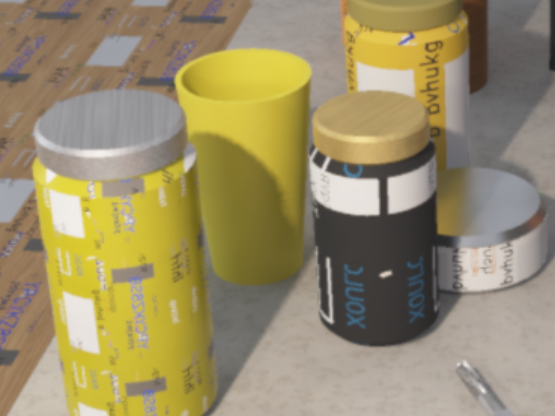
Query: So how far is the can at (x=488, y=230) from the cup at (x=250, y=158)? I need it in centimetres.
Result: roughly 12.7 cm
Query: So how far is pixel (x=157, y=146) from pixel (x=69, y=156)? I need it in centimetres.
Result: roughly 3.7 cm
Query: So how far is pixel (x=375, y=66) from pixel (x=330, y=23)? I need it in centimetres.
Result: roughly 31.3 cm
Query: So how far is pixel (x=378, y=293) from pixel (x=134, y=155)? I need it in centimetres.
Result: roughly 16.3 cm
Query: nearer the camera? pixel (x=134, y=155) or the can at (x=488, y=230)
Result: The nearer one is pixel (x=134, y=155).
